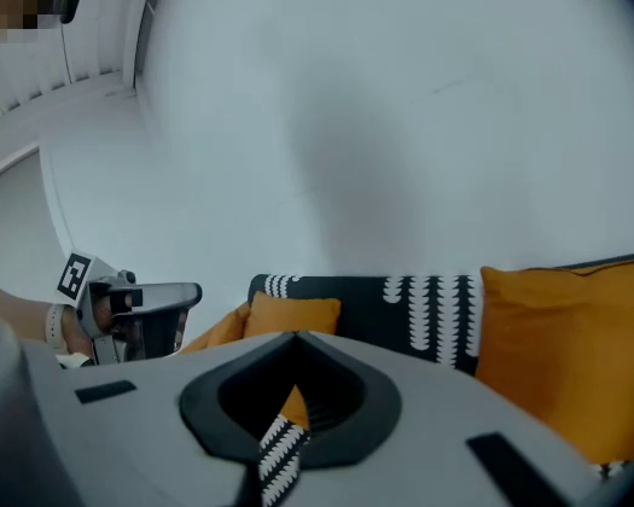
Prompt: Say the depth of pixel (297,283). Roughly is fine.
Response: That's 0.71 m.

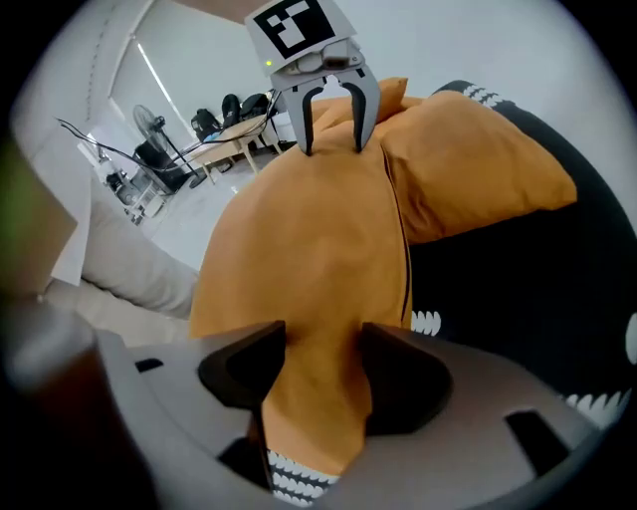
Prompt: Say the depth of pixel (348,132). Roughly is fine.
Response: That's 0.22 m.

